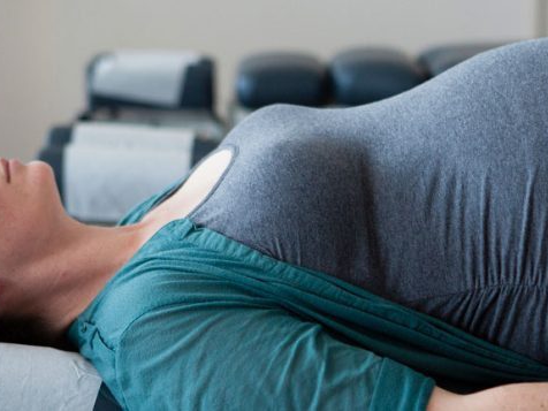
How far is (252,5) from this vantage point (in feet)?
12.6

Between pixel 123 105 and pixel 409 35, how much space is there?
4.41 ft

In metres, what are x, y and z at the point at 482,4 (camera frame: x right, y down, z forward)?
(0.74, -0.71, 3.80)

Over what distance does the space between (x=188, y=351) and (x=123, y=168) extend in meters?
1.27

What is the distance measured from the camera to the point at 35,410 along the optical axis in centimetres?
120

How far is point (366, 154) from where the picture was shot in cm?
119

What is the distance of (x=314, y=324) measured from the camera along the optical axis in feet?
3.59

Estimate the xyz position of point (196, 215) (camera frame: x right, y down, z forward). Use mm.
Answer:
(-84, 11, 1198)

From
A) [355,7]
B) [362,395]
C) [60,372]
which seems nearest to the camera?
[362,395]

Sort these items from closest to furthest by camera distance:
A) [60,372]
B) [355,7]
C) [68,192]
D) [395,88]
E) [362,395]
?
1. [362,395]
2. [60,372]
3. [68,192]
4. [395,88]
5. [355,7]

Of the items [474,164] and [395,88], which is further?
[395,88]

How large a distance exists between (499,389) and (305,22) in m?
2.97

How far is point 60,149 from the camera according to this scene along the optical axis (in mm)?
2279

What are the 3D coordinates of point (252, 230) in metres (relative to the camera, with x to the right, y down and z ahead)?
(-0.02, 0.03, 1.14)

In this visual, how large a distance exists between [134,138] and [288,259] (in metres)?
1.32

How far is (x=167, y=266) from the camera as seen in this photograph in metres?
1.13

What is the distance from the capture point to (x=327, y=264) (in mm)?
1126

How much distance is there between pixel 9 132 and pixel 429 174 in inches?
122

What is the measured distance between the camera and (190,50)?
386cm

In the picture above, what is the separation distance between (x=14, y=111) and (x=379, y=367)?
3186 millimetres

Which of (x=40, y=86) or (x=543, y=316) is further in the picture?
(x=40, y=86)

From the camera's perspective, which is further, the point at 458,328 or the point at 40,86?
the point at 40,86

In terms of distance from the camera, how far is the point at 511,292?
112 cm
